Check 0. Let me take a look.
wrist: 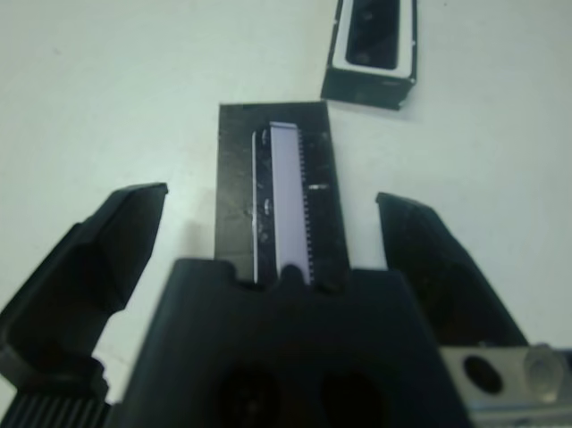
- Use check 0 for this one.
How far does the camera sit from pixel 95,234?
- 7.2 centimetres
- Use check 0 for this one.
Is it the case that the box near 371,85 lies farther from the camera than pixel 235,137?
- Yes
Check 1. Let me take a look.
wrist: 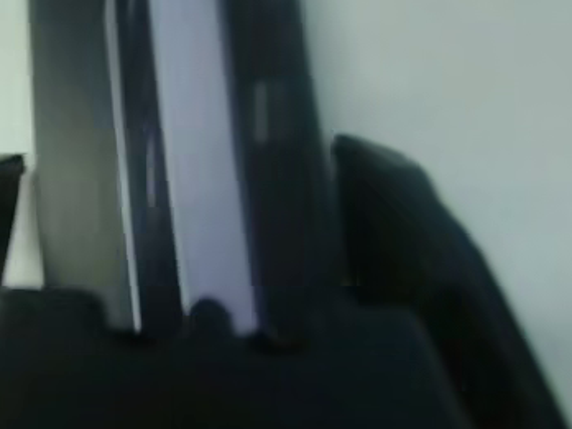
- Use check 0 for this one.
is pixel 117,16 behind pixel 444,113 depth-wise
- Yes
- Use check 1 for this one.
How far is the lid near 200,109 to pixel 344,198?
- 3.7 centimetres
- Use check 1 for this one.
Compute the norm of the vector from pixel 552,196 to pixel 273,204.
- 7.3 centimetres
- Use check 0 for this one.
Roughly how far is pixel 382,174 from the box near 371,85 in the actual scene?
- 5.1 centimetres
